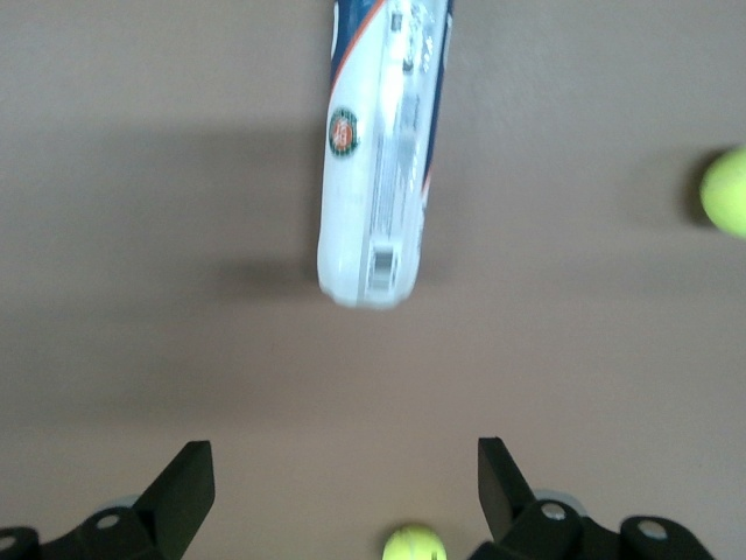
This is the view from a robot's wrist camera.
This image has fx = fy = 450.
fingertips to the tennis ball near x=724, y=183, forward component along the tool axis only?
A) 9 centimeters B) 2 centimeters C) 17 centimeters D) 5 centimeters
Answer:
C)
Robot, how far up or down in your own frame do you need to shift to line up with the tennis ball near x=724, y=183?
A) up by 11 centimeters B) down by 11 centimeters
Answer:
A)
Would you say the tennis ball near x=724, y=183 is left or right of the gripper?
A) left B) right
Answer:
B)
